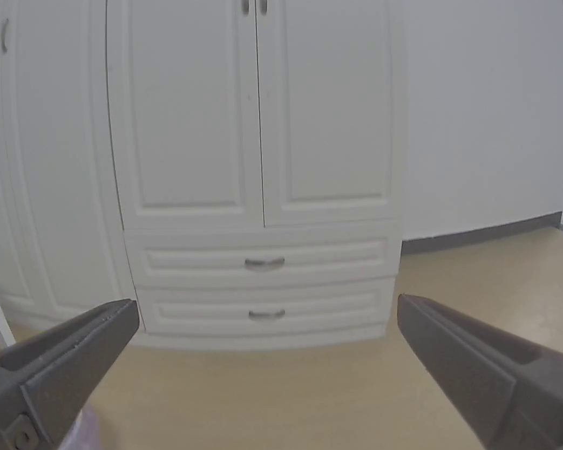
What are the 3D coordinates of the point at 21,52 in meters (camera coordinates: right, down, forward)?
(-0.759, -0.455, 0.501)

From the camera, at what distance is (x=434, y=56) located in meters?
1.09

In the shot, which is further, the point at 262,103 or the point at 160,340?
the point at 160,340

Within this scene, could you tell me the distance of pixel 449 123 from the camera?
1.23 metres

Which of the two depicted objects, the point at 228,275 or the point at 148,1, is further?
the point at 228,275

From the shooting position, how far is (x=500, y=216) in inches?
57.67

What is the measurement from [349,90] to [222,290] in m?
0.65

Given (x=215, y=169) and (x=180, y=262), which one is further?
(x=180, y=262)

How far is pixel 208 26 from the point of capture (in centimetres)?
54.7

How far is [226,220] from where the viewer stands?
73.4 centimetres

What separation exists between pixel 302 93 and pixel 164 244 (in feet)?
1.79

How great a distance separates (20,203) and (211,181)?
64.7 cm

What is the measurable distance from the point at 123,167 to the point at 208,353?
652mm

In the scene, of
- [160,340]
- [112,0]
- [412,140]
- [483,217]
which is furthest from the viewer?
[483,217]

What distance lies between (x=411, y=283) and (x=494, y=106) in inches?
40.68

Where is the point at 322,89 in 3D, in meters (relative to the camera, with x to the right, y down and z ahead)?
(0.106, -0.328, 0.633)

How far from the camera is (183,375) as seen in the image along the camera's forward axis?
0.81m

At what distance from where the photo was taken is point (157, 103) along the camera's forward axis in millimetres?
609

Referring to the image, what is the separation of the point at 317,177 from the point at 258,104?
24.0 cm

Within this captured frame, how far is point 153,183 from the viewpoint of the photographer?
68.5cm

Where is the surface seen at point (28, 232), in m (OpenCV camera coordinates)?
(-0.813, 0.066, 0.710)

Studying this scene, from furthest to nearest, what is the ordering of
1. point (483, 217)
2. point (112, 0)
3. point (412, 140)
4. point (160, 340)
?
point (483, 217), point (412, 140), point (160, 340), point (112, 0)

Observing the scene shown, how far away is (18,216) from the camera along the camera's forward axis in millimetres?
687
